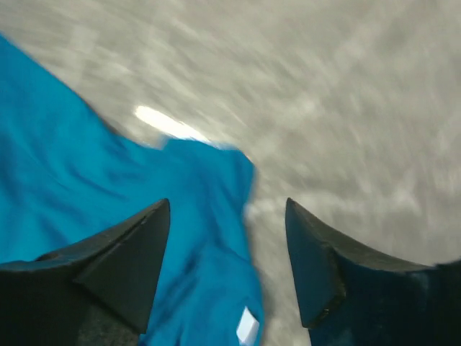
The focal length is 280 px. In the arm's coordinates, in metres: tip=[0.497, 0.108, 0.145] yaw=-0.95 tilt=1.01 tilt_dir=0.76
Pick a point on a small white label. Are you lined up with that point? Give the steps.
Small white label: pixel (248, 326)
Going straight down, the gripper lands at: (260, 206)
Error right in the image ≈ -0.010 m
Error up in the image ≈ -0.110 m
Image right, in the arm's axes = (cos(yaw), sin(yaw)) = (cos(-0.95), sin(-0.95)) = (0.582, -0.813)
Image up, in the arm's axes = (-sin(yaw), cos(yaw)) = (0.813, 0.582)
Move = error right * image right + error up * image up = -0.010 * (0.582, -0.813) + (-0.110) * (0.813, 0.582) = (-0.095, -0.056) m
New position = tip + move = (0.497, 0.108) + (-0.095, -0.056) = (0.402, 0.052) m
Distance to move = sqrt((-0.095)^2 + (-0.056)^2) = 0.110 m
Lined up (within 0.02 m)? 0.110 >= 0.02, so no
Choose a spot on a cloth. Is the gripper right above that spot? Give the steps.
Cloth: pixel (74, 178)
Going straight down, the gripper lands at: (260, 206)
Error right in the image ≈ -0.210 m
Error up in the image ≈ 0.030 m
Image right, in the arm's axes = (cos(yaw), sin(yaw)) = (cos(-0.95), sin(-0.95)) = (0.582, -0.813)
Image up, in the arm's axes = (-sin(yaw), cos(yaw)) = (0.813, 0.582)
Move = error right * image right + error up * image up = -0.210 * (0.582, -0.813) + 0.030 * (0.813, 0.582) = (-0.098, 0.188) m
New position = tip + move = (0.497, 0.108) + (-0.098, 0.188) = (0.399, 0.296) m
Distance to move = sqrt((-0.098)^2 + 0.188^2) = 0.212 m
Lined up (within 0.02 m)? 0.212 >= 0.02, so no
